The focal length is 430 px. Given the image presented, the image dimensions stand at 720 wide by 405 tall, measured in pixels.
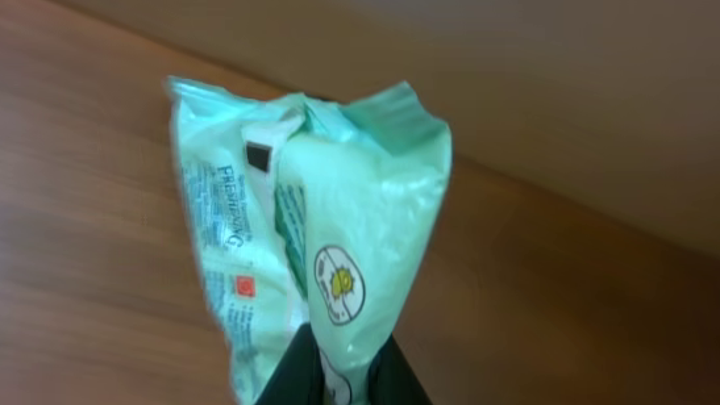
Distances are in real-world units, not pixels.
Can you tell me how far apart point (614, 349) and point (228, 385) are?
0.416m

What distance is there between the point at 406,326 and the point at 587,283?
0.244 metres

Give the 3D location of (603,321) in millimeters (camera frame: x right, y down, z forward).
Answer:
(274, 134, 492)

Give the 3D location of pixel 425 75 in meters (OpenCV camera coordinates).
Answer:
(0.058, -0.112, 0.375)

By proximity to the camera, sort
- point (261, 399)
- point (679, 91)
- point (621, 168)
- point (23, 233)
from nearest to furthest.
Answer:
point (261, 399), point (23, 233), point (679, 91), point (621, 168)

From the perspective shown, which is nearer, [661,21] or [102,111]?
[661,21]

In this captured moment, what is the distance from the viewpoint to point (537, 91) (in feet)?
1.203

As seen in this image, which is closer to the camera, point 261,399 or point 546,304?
point 261,399

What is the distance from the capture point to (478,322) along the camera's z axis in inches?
16.88

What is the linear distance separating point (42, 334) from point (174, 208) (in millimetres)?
124

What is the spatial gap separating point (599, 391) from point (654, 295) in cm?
15.9

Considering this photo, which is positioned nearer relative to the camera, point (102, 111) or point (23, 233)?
point (23, 233)

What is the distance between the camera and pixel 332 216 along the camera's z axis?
76 mm

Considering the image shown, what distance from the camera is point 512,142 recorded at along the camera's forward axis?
446mm

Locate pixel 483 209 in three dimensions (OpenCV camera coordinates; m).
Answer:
(0.135, 0.008, 0.474)

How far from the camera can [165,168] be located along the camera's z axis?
0.355m

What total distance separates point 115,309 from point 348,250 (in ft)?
0.997

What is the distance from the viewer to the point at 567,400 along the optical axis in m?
0.442

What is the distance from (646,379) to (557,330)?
0.130 meters

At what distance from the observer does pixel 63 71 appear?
1.136 ft

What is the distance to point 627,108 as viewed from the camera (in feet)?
1.195

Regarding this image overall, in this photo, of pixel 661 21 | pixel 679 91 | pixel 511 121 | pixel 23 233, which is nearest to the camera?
pixel 661 21

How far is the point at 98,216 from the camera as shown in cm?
32.4
